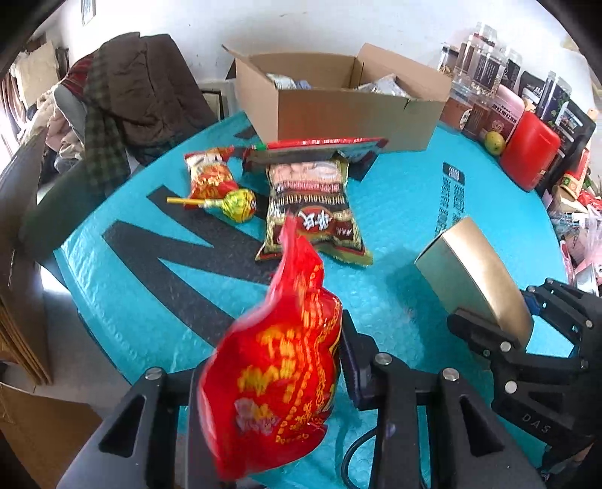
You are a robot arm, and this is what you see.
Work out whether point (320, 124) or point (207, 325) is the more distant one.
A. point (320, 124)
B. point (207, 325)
A
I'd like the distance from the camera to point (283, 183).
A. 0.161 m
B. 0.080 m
A
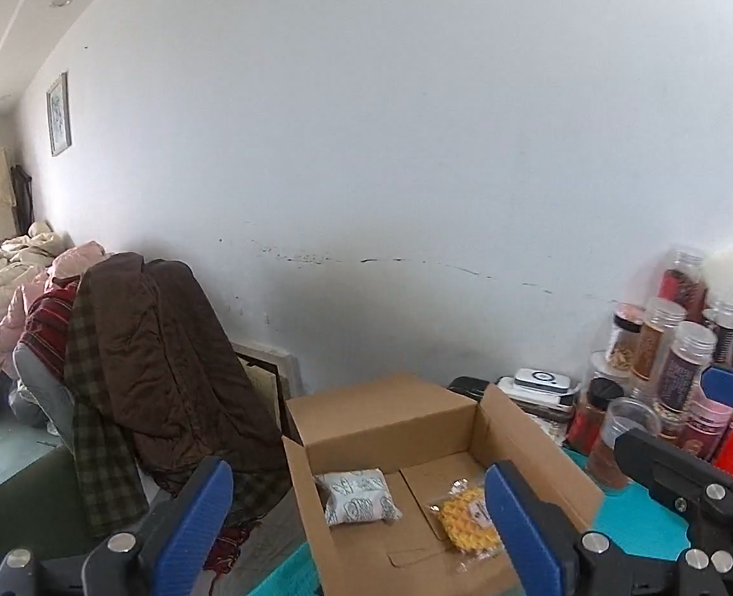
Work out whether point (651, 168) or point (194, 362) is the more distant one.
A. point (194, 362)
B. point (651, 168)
A
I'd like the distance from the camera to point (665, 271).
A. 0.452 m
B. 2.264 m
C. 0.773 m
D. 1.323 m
A
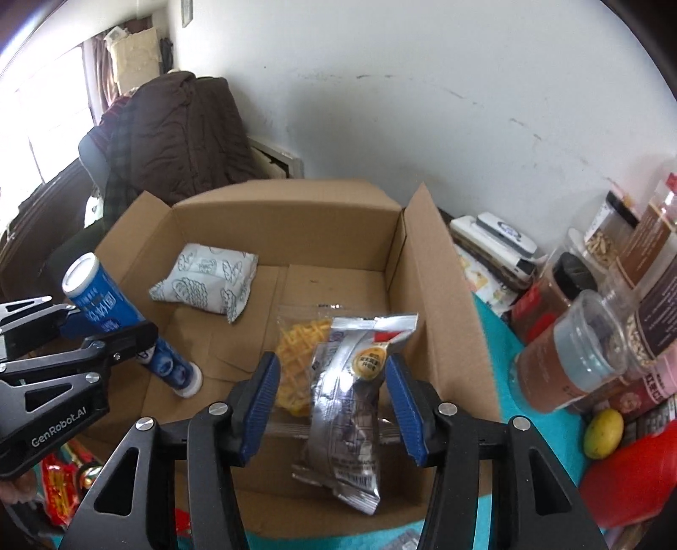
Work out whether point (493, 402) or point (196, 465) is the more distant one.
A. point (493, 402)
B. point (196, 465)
A
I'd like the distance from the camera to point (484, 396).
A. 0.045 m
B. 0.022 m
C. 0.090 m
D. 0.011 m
C
